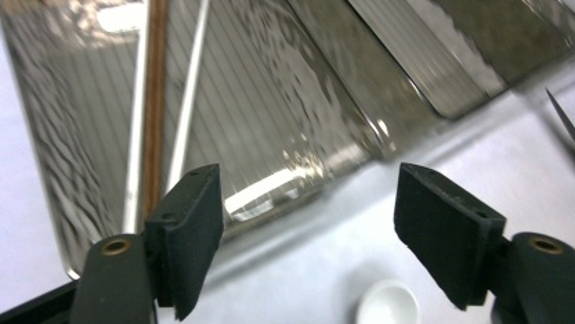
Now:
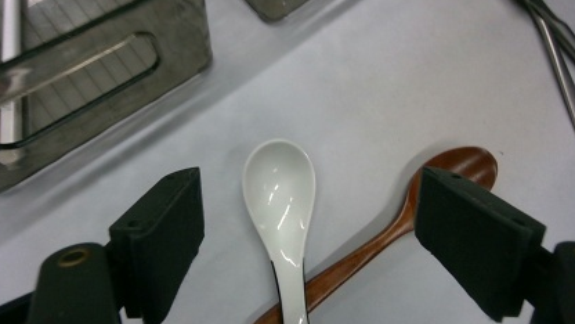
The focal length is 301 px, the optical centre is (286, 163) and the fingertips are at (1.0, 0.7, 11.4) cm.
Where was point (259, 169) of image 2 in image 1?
[373, 306]
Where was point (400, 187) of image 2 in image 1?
out of view
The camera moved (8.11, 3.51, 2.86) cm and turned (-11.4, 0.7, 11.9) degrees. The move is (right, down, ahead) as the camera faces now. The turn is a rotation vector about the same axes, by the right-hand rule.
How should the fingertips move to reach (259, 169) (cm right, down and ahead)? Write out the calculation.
In image 1: (373, 306)
Lens distortion: small
Without the rotation = (373, 306) rotated by (11.4, -0.7, -11.9) degrees = (383, 219)
Disparity in x = 383 - 259 = 124 px
Pixels from centre = 383 - 286 = 97 px
Depth = (focal length * move right - pixels from centre * move ahead) / disparity = (301 * 8.11 - 97 * 2.86) / 124 = (2441.11 - 277.42) / 124 = 2163.69 / 124 = 17.4 cm
Right of the camera = (x - centre x) * depth / focal length = (259 - 286) * 17.4 / 301 = -1.6 cm
Down from the camera = (y - centre y) * depth / focal length = (169 - 163) * 17.4 / 301 = 0.3 cm
From the fingertips = (right, down, depth) - fingertips = (-1.6, 0.3, 17.4) - (1.0, 0.7, 11.4) = (-2.6, -0.4, 6.0) cm
Is that point where the fingertips would close? no
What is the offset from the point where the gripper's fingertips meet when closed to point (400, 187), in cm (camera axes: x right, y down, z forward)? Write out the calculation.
In image 1: out of view, so can't triangulate
Estimated depth ≈ 19.9 cm
Right of the camera = (x - centre x) * depth / focal length = (400 - 286) * 19.9 / 301 = 7.5 cm
Down from the camera = (y - centre y) * depth / focal length = (187 - 163) * 19.9 / 301 = 1.6 cm
From the fingertips = (right, down, depth) - fingertips = (7.5, 1.6, 19.9) - (1.0, 0.7, 11.4) = (6.5, 0.9, 8.5) cm
Is that point where the fingertips would close? no
